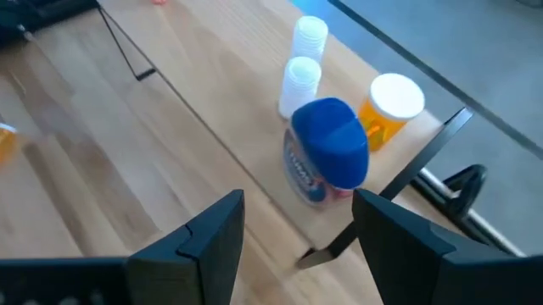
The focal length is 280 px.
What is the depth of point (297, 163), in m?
0.208
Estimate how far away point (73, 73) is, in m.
0.460
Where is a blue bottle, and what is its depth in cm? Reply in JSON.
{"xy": [325, 144], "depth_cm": 17.2}
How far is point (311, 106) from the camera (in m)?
0.183
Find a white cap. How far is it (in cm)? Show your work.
Location: (396, 96)
Opposite edges: (370, 97), (423, 97)
Size in pixels = 423 - 370 = 53 px
Actual size ≈ 4.3 cm
Depth = focal length * actual size / size in pixels = 280 * 4.3 / 53 = 22.7 cm
